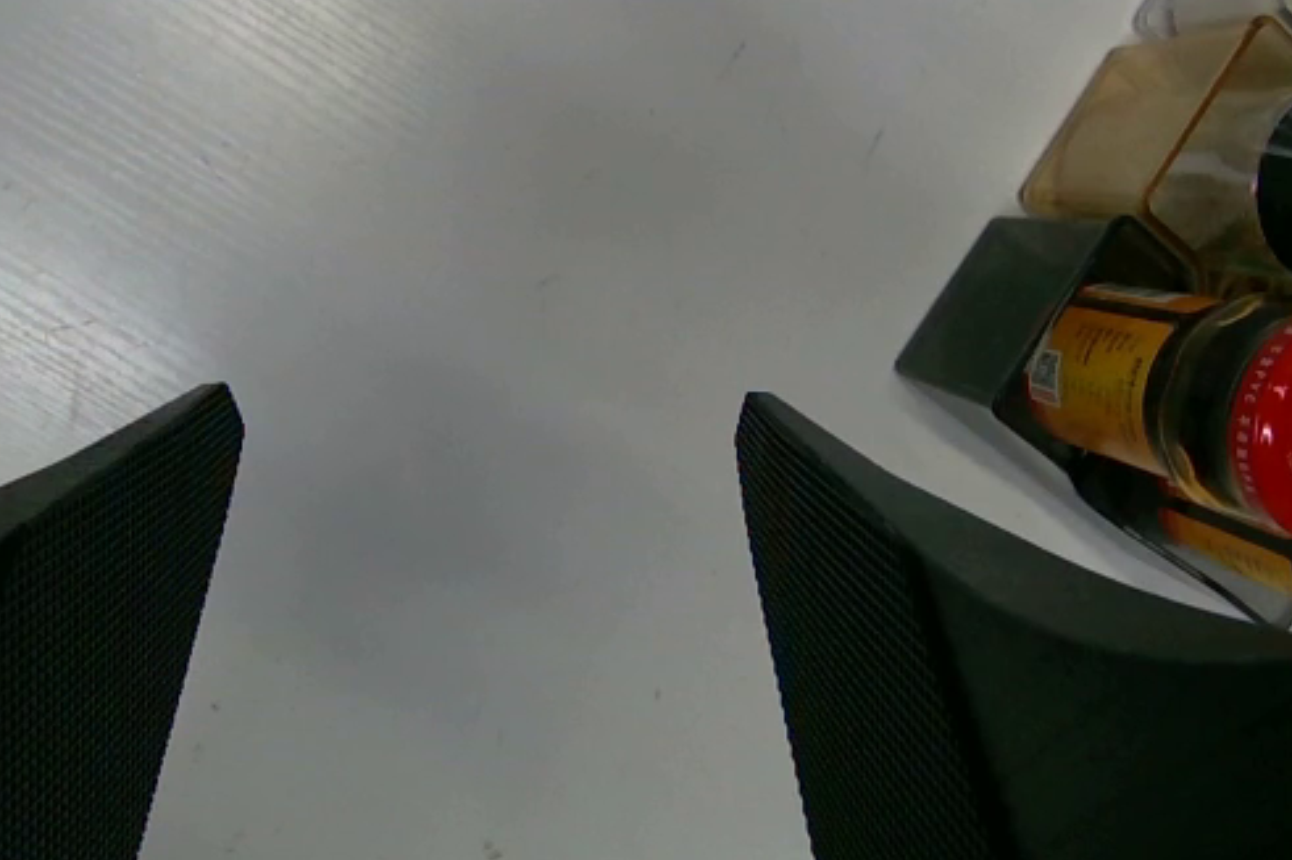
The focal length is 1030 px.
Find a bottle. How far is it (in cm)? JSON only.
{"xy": [1238, 401], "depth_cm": 27.1}
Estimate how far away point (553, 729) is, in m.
0.37
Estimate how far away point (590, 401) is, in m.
0.36
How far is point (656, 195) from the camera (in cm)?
35.7
